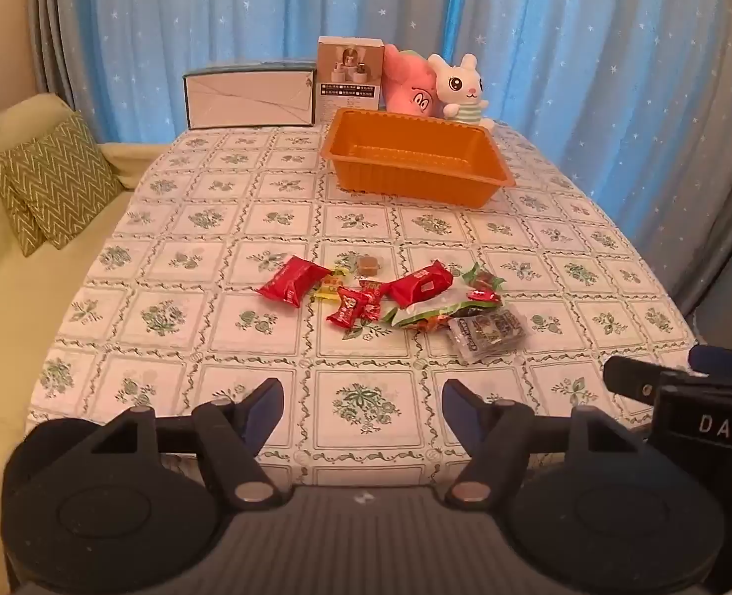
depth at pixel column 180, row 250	41.1 centimeters
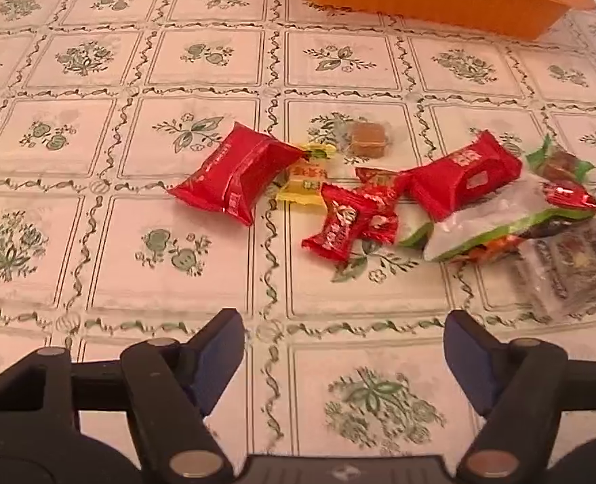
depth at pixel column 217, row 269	26.1 centimeters
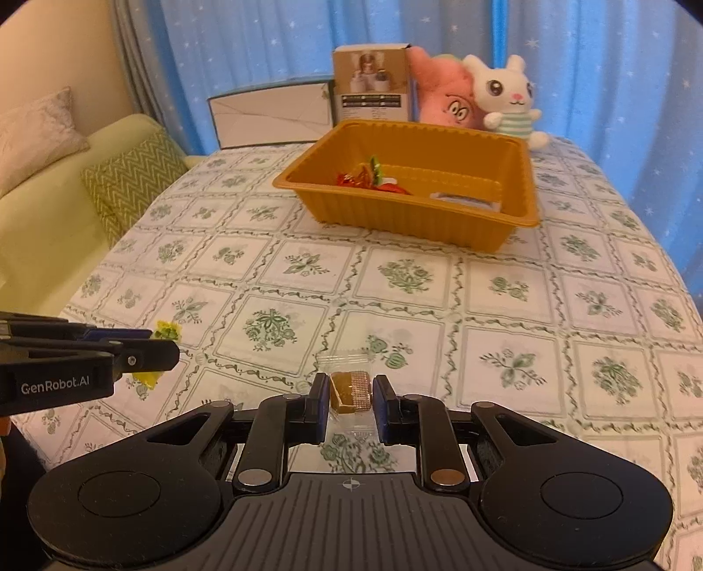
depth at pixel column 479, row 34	49.1 centimeters
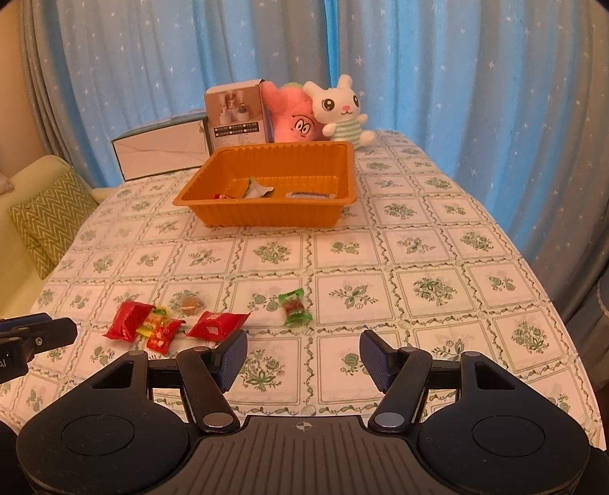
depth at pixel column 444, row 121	79.9 centimeters
